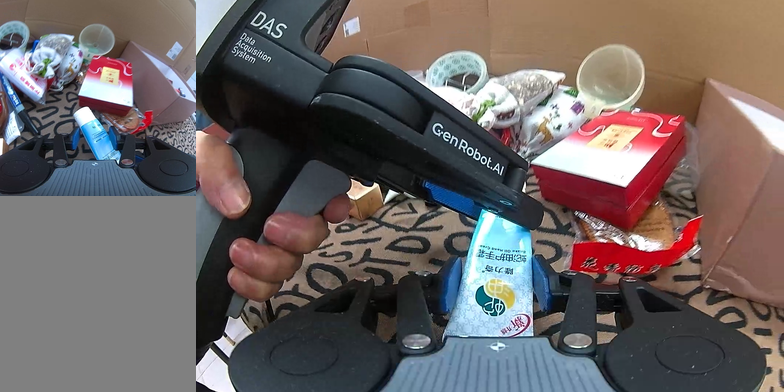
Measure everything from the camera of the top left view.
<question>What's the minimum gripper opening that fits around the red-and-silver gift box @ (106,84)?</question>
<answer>Roughly 10.3 centimetres.</answer>
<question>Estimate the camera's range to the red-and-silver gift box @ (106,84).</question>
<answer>Roughly 22.3 centimetres.</answer>
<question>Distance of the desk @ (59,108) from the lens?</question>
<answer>Roughly 21.0 centimetres.</answer>
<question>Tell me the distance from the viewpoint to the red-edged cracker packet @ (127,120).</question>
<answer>Roughly 23.0 centimetres.</answer>
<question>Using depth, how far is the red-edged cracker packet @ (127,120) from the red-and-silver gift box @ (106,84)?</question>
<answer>Roughly 8.7 centimetres.</answer>
